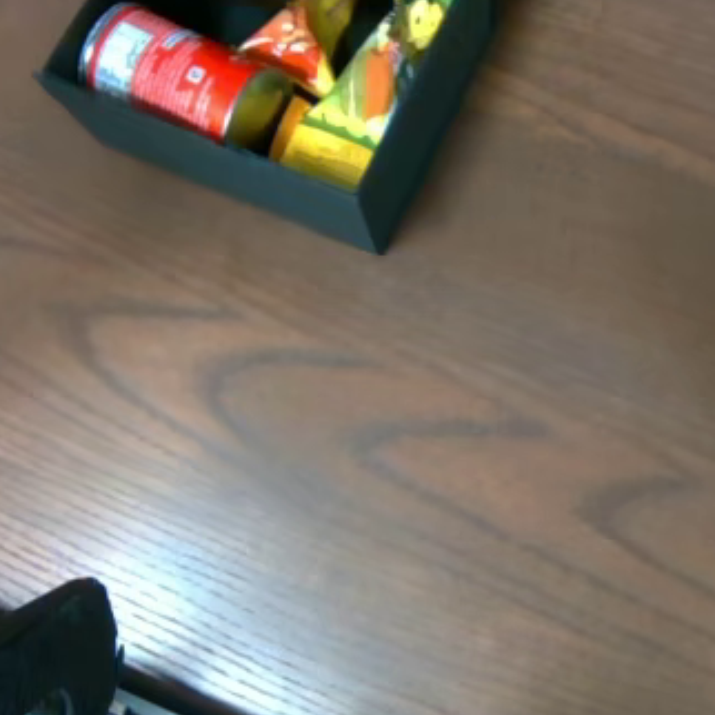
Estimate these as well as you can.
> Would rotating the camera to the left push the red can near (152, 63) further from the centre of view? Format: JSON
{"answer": "no"}
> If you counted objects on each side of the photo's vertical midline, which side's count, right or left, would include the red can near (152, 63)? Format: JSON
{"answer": "left"}
